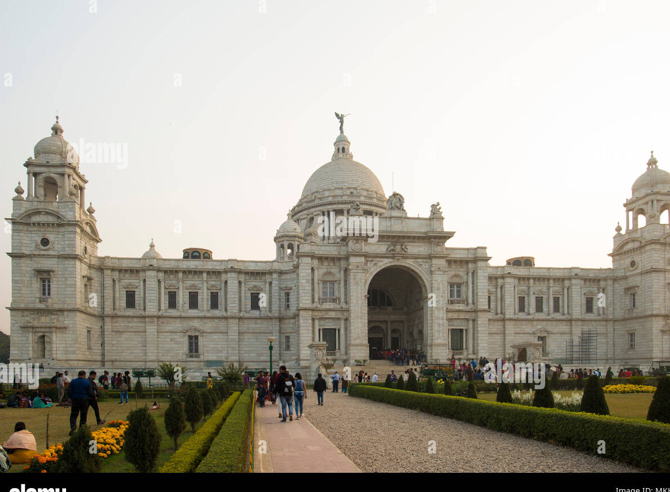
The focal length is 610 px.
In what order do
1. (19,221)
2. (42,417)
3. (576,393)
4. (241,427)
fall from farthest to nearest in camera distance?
(19,221) → (576,393) → (42,417) → (241,427)

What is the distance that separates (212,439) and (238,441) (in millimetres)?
1215

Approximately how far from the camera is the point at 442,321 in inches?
2118

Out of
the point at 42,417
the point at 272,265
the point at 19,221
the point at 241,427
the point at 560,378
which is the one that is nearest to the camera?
the point at 241,427

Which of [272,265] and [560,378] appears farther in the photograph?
[272,265]

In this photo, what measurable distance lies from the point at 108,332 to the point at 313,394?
27.5 meters

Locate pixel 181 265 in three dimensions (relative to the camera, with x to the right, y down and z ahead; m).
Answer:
(-14.31, 1.85, 57.24)

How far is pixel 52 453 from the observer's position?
41.7 ft

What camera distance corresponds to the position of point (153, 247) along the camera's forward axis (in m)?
58.6

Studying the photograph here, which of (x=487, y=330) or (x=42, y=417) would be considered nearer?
(x=42, y=417)

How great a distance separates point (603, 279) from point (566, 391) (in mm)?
31991

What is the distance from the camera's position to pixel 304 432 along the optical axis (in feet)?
58.7

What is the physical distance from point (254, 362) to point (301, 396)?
121ft

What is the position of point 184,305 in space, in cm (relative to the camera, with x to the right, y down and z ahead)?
(-1396, 551, 5703)

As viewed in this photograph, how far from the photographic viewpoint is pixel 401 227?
5469cm

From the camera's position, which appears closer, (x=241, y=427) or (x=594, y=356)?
(x=241, y=427)

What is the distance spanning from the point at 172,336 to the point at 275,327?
9.40 meters

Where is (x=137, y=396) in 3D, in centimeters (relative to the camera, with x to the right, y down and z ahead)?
(-991, 755, 3086)

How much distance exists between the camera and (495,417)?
17.9m

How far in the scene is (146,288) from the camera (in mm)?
55959

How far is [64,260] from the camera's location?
48833mm

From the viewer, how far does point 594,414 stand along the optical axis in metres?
14.6

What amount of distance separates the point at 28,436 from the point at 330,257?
41854mm
